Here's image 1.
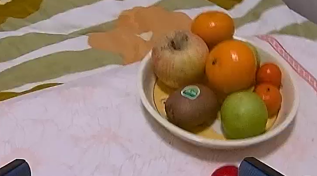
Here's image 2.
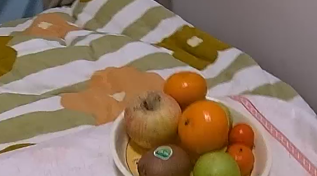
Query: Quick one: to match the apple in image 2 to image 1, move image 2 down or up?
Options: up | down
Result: up
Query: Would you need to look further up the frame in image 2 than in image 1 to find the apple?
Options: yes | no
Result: no
